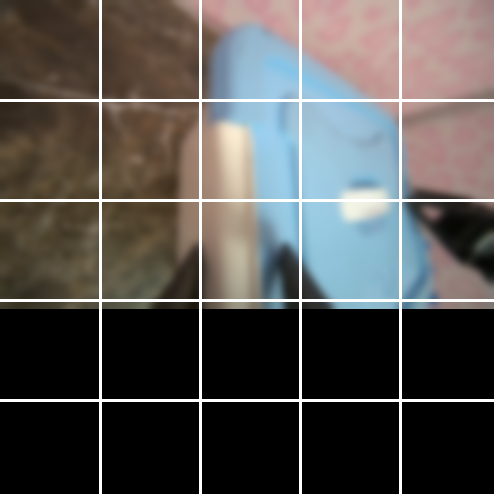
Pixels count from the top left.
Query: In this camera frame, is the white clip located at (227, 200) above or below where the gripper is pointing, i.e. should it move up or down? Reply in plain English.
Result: As shown by the wrist cam, the gripper reaches the white clip located at (227, 200) in aim by moving up.
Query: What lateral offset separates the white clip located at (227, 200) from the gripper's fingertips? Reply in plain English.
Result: To line the gripper up with the white clip located at (227, 200), it needs to move 0.5 cm to the left.
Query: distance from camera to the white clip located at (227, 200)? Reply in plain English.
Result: The white clip located at (227, 200) appears at a camera distance of 7.7 cm.
